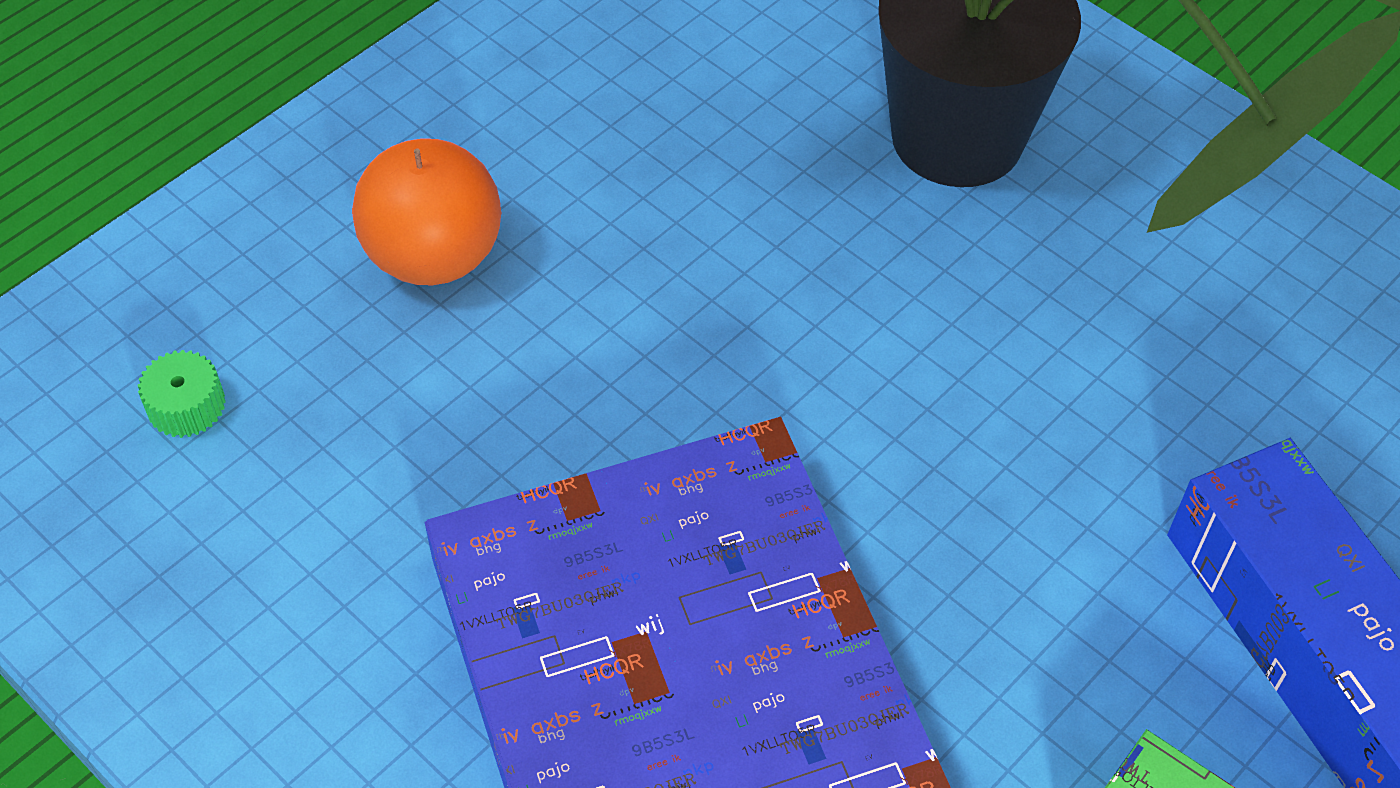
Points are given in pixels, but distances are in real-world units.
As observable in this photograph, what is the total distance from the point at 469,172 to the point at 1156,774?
0.380m

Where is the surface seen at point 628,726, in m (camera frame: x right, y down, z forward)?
(-0.026, 0.123, 0.701)

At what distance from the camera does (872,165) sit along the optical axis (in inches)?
35.50

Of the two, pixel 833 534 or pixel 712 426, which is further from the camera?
pixel 712 426

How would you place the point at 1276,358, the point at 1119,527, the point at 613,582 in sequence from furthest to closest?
the point at 1276,358 > the point at 1119,527 > the point at 613,582

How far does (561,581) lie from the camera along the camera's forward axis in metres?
0.735

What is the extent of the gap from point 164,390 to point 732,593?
261 mm

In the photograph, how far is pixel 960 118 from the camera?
0.843 metres

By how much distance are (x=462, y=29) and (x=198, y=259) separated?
18.5cm

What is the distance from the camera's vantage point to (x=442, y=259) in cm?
82.2

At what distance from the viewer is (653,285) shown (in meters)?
0.859

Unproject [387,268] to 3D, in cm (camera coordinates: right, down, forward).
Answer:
(-13.7, -5.5, 83.1)

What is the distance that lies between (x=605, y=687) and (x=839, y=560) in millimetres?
105

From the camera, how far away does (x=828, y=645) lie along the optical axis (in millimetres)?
721

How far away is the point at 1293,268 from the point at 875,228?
0.192m

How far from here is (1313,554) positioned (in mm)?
731

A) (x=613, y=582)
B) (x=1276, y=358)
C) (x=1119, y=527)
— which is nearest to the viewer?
(x=613, y=582)

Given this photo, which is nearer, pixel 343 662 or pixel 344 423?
pixel 343 662

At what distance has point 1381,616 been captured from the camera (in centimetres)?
71.5

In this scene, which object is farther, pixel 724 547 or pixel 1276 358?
pixel 1276 358

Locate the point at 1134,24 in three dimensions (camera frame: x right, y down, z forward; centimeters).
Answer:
(46.4, -39.5, 202.5)

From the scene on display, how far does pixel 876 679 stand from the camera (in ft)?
2.339

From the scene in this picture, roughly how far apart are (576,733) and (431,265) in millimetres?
230
